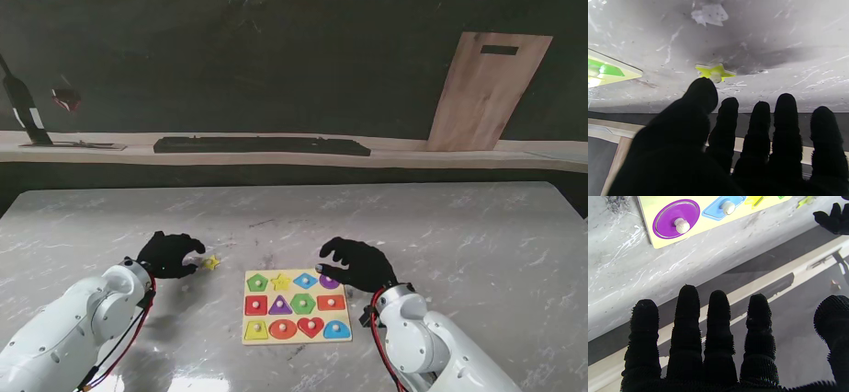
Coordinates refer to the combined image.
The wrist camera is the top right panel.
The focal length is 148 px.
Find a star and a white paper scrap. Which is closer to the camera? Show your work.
Star: pixel (715, 73), depth ~ 17.1 cm
White paper scrap: pixel (710, 14), depth ~ 8.9 cm
Comparison: 8.9 < 17.1
Closer: white paper scrap
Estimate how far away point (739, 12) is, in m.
0.086
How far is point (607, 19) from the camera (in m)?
0.100
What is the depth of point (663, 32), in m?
0.108
